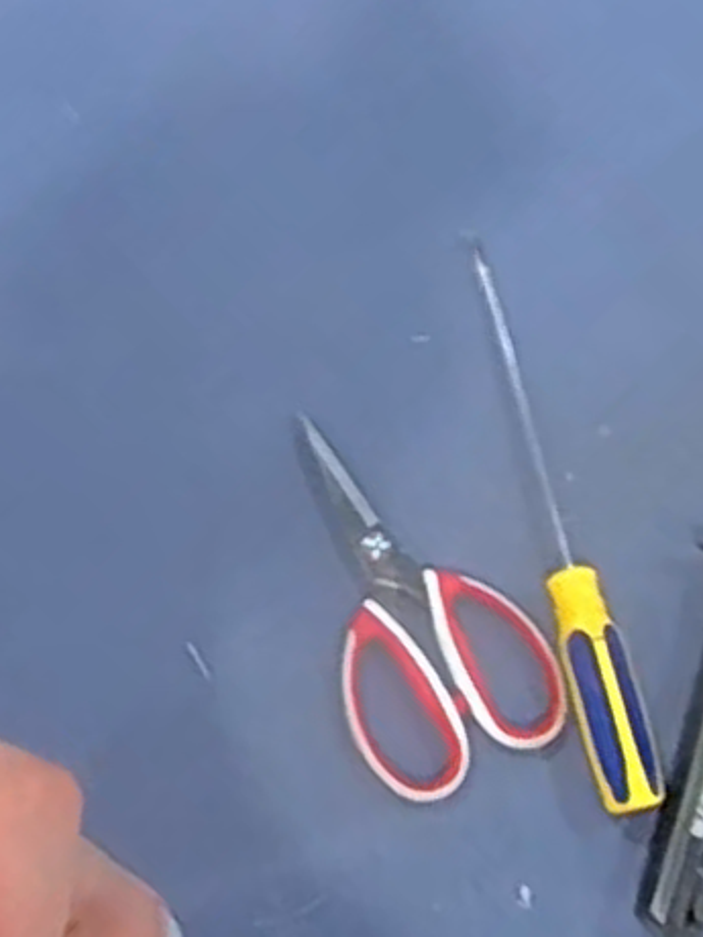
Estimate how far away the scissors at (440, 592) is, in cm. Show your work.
Opposite edges: (298, 420), (470, 760)
Actual span across the line of sight ≈ 18.3 cm
Apparent span = √((470 - 298)² + (760 - 420)²) = 381 px
Focal length ≈ 1290 px
Distance from the camera = focal length × actual span / apparent span = 1290 × 18.3 / 381 = 62.0 cm
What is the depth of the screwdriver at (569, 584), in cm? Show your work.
Opposite edges: (471, 245), (641, 812)
Actual span across the line of sight ≈ 28.4 cm
Apparent span = √((641 - 471)² + (812 - 245)²) = 592 px
Distance from the camera = focal length × actual span / apparent span = 1290 × 28.4 / 592 = 61.9 cm
